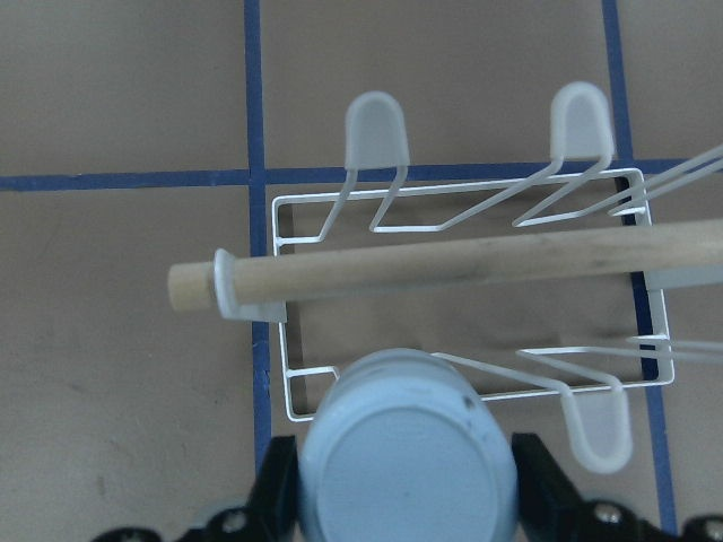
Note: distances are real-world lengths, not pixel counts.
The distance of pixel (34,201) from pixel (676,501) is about 42.8cm.
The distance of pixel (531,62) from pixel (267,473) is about 31.2cm.
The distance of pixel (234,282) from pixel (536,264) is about 8.3cm.
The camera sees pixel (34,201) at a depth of 32.1cm.
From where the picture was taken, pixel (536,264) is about 14.7cm away.
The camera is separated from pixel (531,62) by 34.3cm.
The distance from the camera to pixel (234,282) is 14.3cm.
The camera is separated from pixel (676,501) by 31.1cm.
